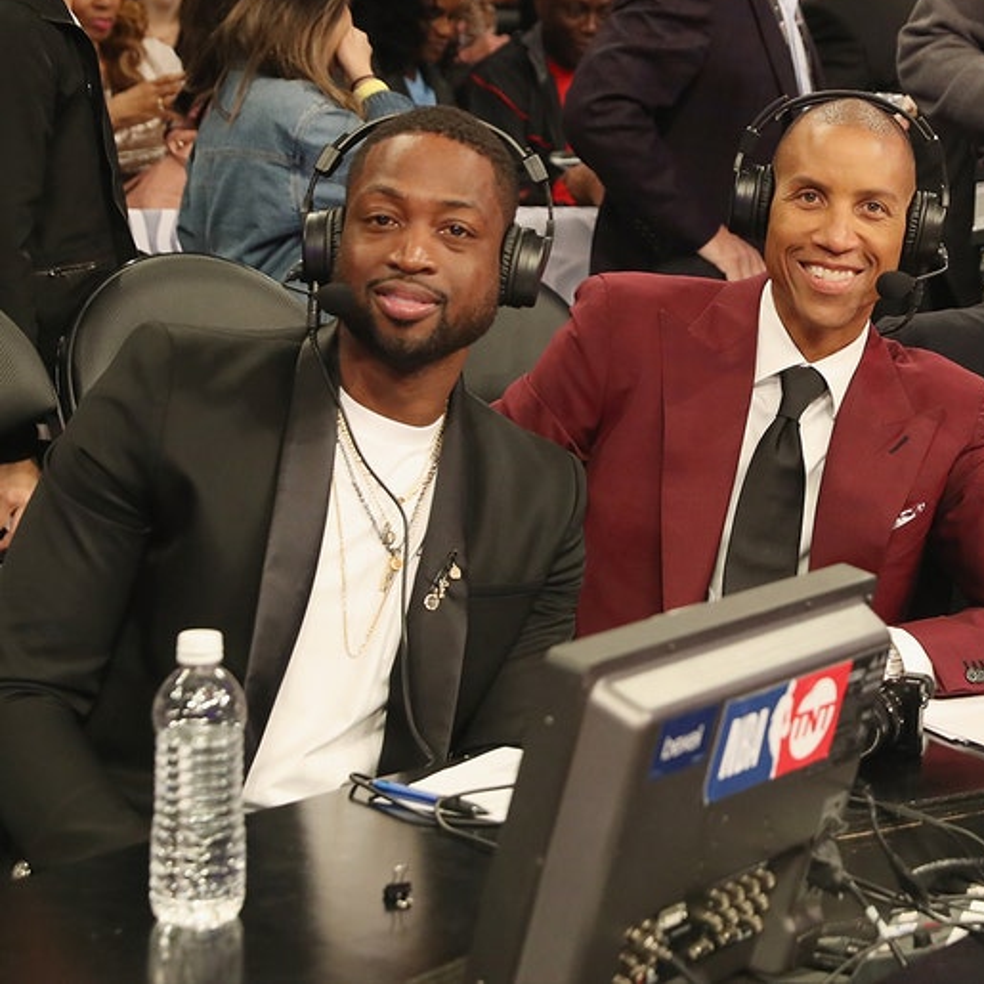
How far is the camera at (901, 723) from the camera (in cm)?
228.7
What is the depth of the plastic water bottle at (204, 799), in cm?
179.2
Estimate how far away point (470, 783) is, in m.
2.11
